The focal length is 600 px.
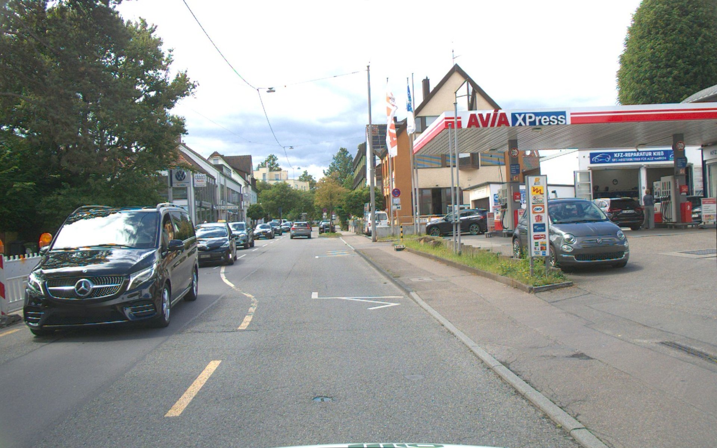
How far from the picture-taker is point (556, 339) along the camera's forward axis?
7550mm

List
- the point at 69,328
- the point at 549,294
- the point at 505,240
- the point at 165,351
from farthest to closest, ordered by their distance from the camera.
the point at 505,240
the point at 549,294
the point at 69,328
the point at 165,351

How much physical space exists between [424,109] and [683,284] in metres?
42.2

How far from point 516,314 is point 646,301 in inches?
80.4

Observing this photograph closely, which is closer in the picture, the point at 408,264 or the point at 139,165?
the point at 408,264

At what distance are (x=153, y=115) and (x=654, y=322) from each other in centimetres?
2697

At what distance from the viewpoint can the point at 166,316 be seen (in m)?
9.14

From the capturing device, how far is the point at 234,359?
22.9 ft

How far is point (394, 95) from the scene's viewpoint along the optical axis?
38.6 metres

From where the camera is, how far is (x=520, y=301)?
1062 centimetres

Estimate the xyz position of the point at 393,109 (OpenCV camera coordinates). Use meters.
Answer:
(1.87, -6.70, 38.13)

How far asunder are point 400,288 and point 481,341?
6270 mm

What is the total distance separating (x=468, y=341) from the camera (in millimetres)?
7797

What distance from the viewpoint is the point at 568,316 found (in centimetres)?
914

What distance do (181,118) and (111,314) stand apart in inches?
1137

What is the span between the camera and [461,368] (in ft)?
21.4

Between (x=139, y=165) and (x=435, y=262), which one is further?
(x=139, y=165)

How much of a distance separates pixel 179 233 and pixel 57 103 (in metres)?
16.0

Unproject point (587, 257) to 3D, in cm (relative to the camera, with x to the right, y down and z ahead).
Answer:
(459, 73, 1239)

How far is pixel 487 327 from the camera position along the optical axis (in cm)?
845

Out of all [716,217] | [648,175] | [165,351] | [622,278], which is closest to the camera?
[165,351]

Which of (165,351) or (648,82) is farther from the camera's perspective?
(648,82)

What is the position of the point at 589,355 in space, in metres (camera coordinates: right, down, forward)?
(2.51, 1.44, 6.71)
